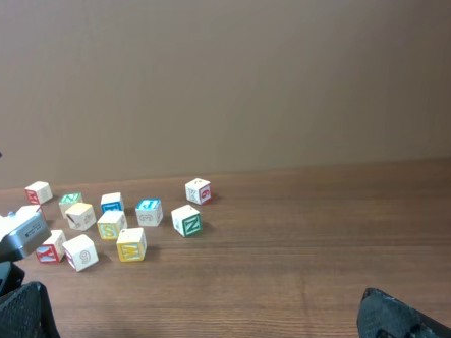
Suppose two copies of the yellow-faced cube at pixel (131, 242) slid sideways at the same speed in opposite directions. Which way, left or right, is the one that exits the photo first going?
left
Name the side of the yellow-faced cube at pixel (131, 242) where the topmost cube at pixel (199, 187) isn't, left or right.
left
